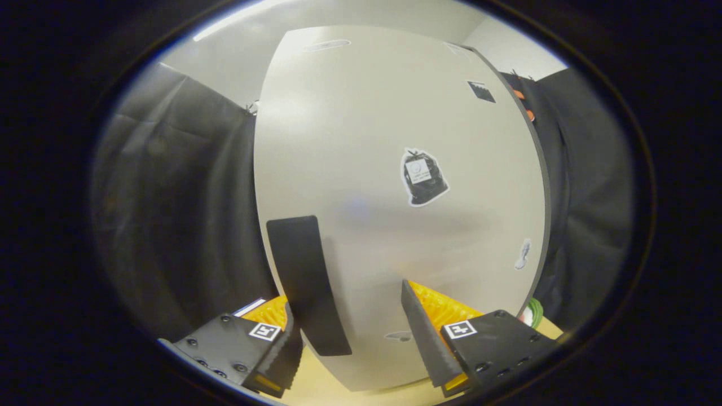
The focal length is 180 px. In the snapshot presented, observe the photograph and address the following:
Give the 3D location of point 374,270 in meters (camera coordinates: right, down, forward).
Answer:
(0.008, 0.055, 0.140)

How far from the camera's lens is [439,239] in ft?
0.476

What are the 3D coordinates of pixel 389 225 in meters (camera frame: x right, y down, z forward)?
(0.019, 0.014, 0.142)

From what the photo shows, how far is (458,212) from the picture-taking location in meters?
0.147

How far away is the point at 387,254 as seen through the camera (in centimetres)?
14.1

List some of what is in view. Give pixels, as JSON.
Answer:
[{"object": "black bag", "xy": [423, 176]}, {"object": "small dark sticker", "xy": [481, 91]}, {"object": "long black handle", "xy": [307, 285]}, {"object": "shoe cabinet door", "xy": [395, 169]}, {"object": "small pale sticker", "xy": [523, 254]}]

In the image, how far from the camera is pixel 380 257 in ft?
0.460

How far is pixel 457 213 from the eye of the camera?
14.7cm

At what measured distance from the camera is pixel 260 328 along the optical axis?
2.41 inches

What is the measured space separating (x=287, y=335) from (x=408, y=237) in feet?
0.381

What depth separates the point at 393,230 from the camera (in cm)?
14.2

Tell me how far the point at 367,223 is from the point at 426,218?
4.8 cm

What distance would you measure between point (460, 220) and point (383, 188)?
7.6cm

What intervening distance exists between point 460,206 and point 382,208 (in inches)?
2.80

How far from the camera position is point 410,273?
142 millimetres
